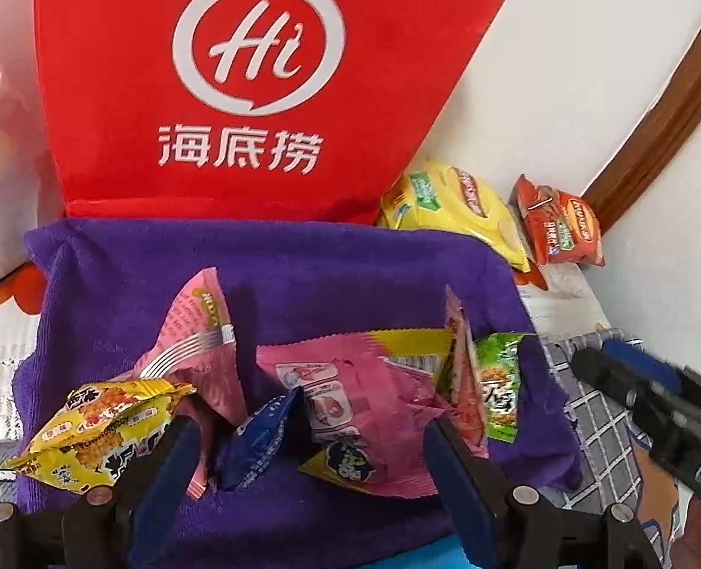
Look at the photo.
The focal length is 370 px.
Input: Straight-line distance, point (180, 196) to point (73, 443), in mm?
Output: 165 mm
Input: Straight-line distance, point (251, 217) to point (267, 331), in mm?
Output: 78 mm
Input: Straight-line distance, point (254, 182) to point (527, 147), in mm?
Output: 368 mm
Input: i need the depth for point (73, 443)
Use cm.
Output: 8.3 cm
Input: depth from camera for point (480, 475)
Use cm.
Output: 7.9 cm
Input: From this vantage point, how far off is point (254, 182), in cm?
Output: 21.8 cm
